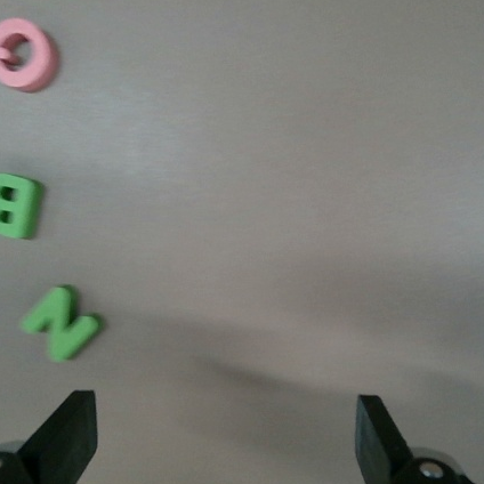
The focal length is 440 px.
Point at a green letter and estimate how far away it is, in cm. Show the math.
Position in the image: (14, 196)
Edge pixels: (5, 235), (15, 176)
Span in pixels = sqrt((15 - 5)**2 + (235 - 176)**2) = 60 px
Real span ~ 3.0 cm
Distance = focal length * real span / span in pixels = 440 * 3.0 / 60 = 22.0 cm
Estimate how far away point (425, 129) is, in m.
0.208
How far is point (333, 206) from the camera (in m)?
0.215
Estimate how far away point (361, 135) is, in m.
0.211
